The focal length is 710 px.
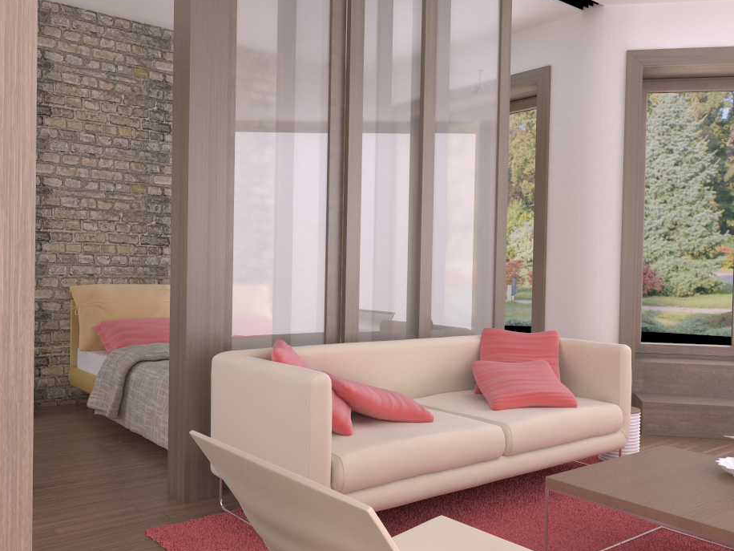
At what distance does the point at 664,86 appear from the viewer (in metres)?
5.77

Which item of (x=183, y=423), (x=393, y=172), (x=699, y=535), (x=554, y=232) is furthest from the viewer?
(x=554, y=232)

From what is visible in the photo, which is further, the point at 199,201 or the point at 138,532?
the point at 199,201

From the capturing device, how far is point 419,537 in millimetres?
2103

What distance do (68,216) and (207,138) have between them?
113 inches

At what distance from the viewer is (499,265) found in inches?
191

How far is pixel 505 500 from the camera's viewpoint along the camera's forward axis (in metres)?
3.52

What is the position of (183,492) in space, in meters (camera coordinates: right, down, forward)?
(-0.89, 1.05, 3.45)

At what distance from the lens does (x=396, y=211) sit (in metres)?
4.35

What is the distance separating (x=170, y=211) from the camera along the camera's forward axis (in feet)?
20.9

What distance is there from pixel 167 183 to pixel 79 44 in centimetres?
131

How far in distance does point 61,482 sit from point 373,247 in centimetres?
213

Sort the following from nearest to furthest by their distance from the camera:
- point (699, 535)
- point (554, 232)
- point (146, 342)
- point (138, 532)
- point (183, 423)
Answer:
1. point (699, 535)
2. point (138, 532)
3. point (183, 423)
4. point (146, 342)
5. point (554, 232)

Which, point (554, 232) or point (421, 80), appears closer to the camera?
point (421, 80)

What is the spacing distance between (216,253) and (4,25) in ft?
10.1

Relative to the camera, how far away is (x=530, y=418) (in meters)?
3.49

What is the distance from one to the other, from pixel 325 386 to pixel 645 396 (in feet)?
11.4

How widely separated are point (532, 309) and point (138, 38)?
161 inches

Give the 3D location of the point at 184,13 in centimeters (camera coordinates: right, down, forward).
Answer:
(-89, -127, 348)

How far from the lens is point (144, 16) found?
6020mm

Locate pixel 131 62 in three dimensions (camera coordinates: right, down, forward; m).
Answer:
(-2.01, -1.82, 6.13)

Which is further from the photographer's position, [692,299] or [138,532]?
[692,299]

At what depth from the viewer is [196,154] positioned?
346cm
